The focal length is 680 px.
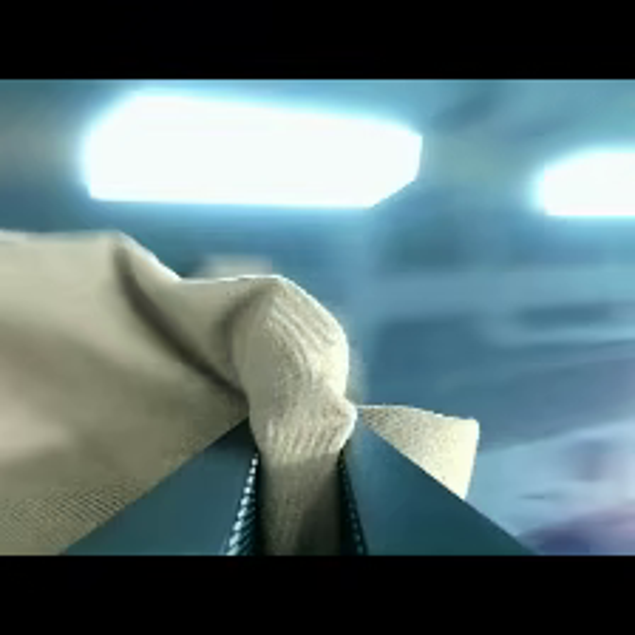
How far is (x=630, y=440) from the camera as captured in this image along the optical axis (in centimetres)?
41.5

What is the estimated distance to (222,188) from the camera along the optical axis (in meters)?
0.280

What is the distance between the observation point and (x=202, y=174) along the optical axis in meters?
0.275
